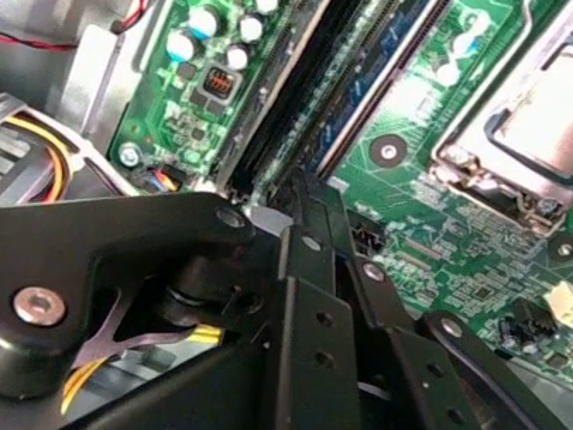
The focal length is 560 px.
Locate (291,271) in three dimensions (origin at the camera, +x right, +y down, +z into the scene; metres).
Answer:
(0.001, 0.011, 0.110)

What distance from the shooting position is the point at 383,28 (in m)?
0.161

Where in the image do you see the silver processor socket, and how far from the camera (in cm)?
(563, 107), 16.8 cm

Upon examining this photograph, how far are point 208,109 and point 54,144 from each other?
4.8 centimetres

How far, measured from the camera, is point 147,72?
0.175 meters

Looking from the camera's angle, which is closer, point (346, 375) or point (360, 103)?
point (346, 375)

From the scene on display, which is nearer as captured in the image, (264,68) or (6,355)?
(6,355)

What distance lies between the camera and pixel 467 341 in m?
0.120

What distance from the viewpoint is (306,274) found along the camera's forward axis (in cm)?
11.2

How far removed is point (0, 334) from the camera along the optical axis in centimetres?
6.7

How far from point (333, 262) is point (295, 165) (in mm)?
62

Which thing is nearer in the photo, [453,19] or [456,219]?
[453,19]

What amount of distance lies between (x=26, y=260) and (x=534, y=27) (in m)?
0.147

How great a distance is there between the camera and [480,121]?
174 millimetres

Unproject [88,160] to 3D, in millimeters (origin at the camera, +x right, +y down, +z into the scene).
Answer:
(-64, -18, 178)

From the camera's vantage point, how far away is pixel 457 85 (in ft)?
0.564

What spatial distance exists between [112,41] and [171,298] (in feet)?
0.326

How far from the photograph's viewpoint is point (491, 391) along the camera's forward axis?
10.8 cm
